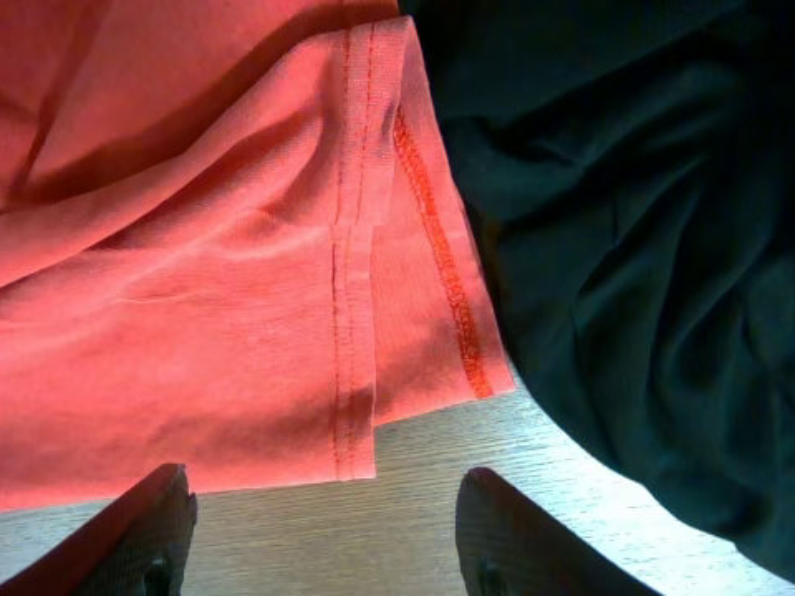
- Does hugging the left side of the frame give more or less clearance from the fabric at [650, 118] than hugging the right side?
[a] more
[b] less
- [a] more
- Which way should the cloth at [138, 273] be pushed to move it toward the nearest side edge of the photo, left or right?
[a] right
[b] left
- [b] left
